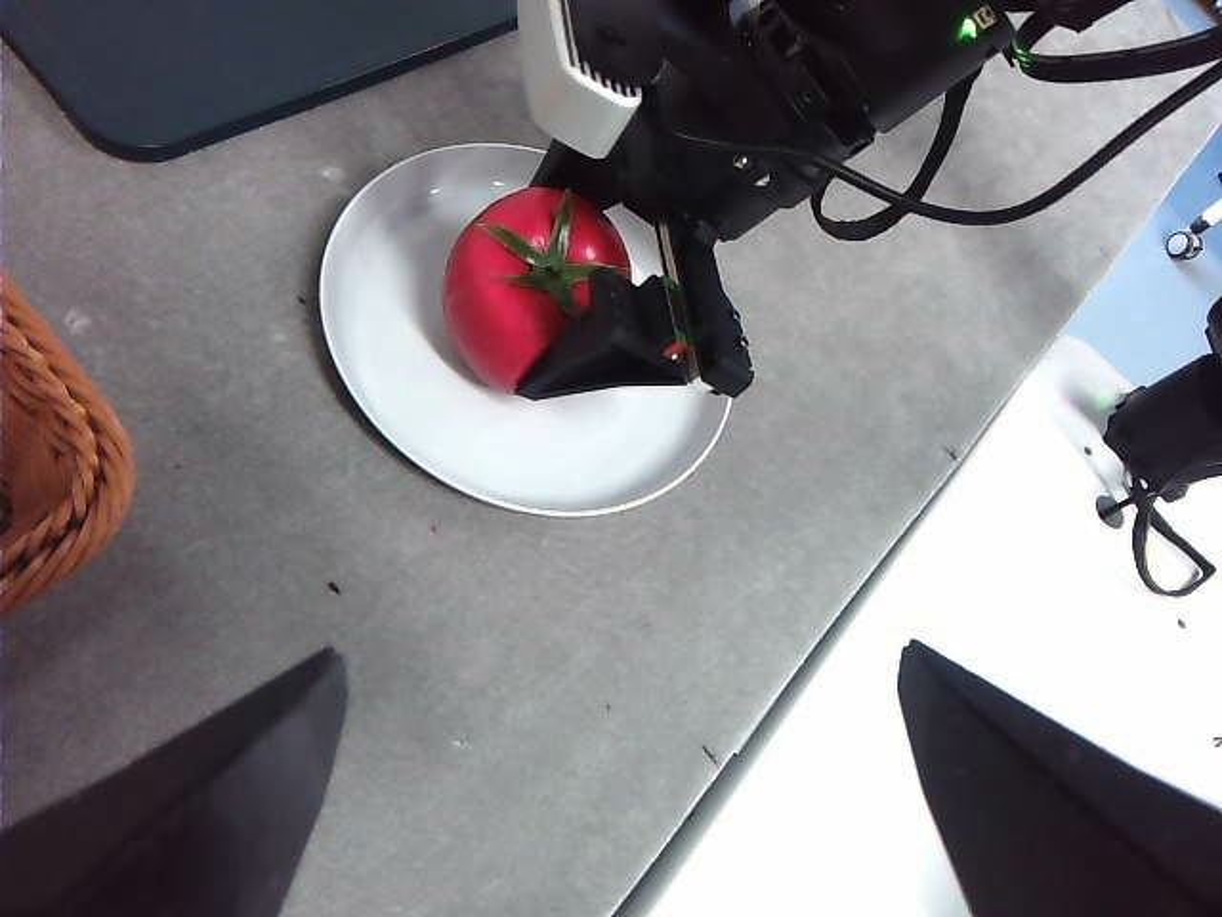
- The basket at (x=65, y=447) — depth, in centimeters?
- ~25 centimeters
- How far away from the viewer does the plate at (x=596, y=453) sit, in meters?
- ~0.38 meters
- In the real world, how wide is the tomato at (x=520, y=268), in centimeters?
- ~5 centimeters
